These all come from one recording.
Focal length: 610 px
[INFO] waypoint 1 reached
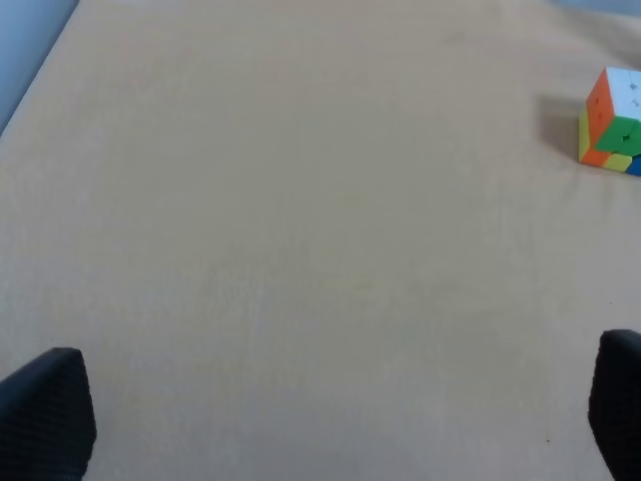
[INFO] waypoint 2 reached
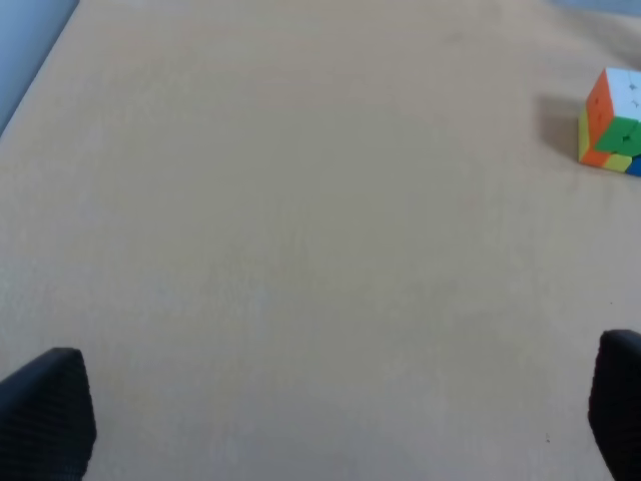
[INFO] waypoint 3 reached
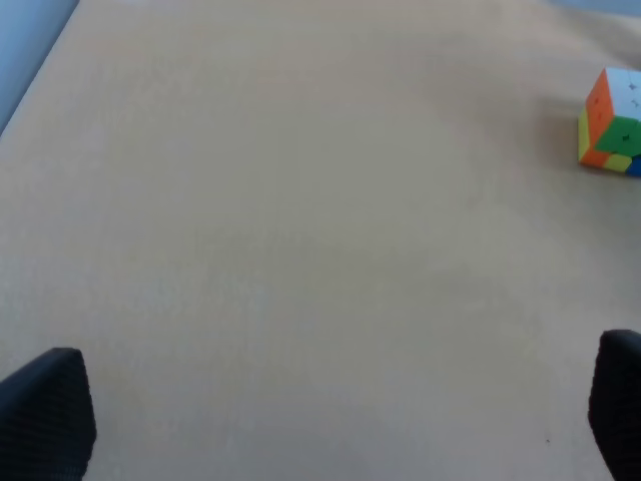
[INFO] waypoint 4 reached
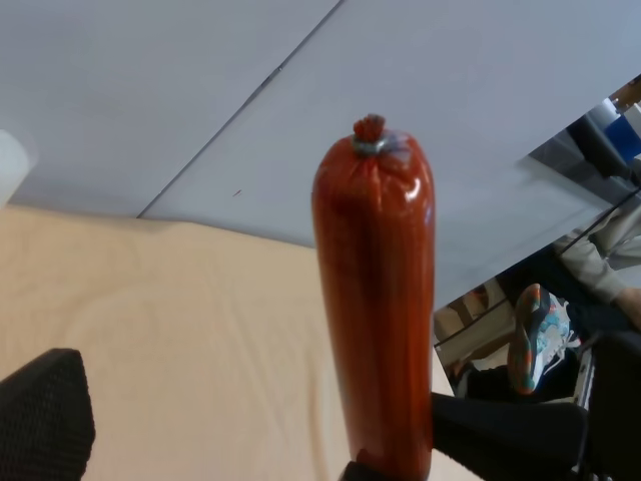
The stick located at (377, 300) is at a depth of 14.1cm.
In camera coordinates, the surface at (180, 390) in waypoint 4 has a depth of 52.7cm.
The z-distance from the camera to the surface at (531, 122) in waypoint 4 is 75.5cm.
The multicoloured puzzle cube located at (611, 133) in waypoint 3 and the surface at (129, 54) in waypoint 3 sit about 38.7cm from each other.
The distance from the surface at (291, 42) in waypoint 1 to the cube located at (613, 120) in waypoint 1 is 27.1cm.
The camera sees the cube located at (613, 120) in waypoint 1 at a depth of 44.6cm.
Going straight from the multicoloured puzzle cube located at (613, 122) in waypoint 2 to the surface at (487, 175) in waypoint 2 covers 9.4cm.
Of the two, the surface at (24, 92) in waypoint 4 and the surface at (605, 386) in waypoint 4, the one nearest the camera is the surface at (605, 386) in waypoint 4.
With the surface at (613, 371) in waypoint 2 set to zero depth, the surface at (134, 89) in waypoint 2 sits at 38.1cm.
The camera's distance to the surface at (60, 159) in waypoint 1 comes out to 44.5cm.
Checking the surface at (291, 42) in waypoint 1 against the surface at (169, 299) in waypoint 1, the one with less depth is the surface at (169, 299) in waypoint 1.
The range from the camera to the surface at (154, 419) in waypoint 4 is 49.4cm.
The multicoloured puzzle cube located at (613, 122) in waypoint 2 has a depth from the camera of 44.7cm.
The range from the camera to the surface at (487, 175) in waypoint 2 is 47.3cm.
